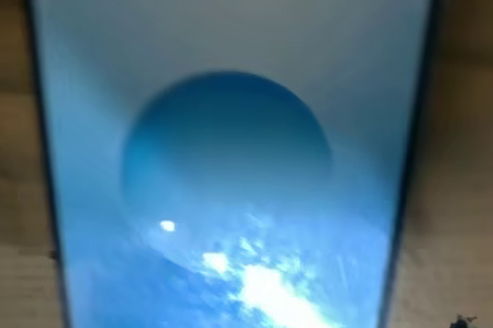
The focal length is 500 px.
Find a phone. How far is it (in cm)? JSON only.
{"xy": [234, 31], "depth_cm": 9.9}
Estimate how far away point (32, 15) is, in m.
0.098
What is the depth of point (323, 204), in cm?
11.0
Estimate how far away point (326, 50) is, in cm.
10.0
